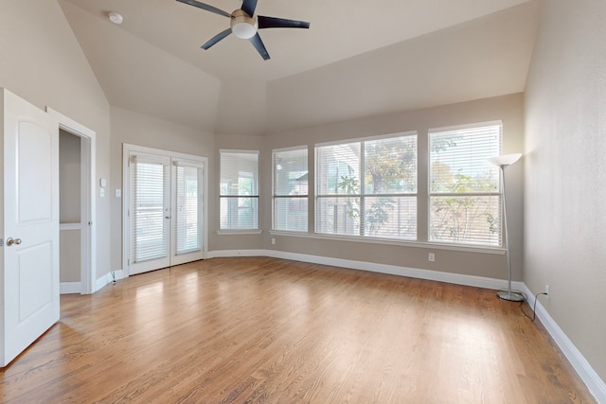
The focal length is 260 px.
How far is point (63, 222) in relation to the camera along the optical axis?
11.8 feet

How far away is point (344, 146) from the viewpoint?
516 centimetres

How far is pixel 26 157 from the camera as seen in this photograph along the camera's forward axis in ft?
7.65

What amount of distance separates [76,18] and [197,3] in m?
1.99

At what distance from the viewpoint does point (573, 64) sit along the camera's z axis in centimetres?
216

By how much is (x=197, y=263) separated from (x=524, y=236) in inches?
219

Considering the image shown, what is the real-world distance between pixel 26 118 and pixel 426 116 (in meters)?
4.96

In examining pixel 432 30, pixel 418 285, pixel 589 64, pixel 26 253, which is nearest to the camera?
pixel 589 64

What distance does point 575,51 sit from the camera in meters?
2.13

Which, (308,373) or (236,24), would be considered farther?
(236,24)

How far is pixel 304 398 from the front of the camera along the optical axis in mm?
1702

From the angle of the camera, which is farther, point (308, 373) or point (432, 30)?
point (432, 30)

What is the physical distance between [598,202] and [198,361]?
124 inches

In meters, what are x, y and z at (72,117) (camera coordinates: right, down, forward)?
(-2.85, -1.04, 3.22)

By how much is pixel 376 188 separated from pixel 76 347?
4.46m

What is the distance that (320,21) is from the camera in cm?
315

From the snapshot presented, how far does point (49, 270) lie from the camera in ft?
8.79

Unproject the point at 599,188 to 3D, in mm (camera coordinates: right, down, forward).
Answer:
(2014, -90, 1769)

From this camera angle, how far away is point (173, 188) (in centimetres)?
512

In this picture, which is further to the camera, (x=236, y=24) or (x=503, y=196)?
(x=503, y=196)

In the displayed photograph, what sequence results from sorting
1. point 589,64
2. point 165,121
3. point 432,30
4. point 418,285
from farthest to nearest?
point 165,121
point 418,285
point 432,30
point 589,64

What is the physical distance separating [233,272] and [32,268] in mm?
2705

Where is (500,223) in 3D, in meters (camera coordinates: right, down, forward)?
(2.90, 0.32, 3.83)
